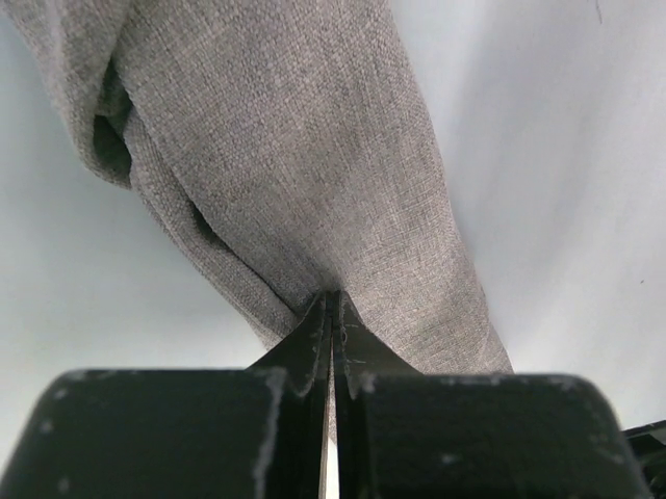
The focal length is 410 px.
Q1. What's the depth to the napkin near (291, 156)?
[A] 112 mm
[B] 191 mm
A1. A

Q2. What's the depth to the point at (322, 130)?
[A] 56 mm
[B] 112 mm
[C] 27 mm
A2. B

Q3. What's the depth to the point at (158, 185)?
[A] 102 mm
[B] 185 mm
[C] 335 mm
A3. A

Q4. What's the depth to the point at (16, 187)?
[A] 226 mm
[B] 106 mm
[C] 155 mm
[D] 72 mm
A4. B

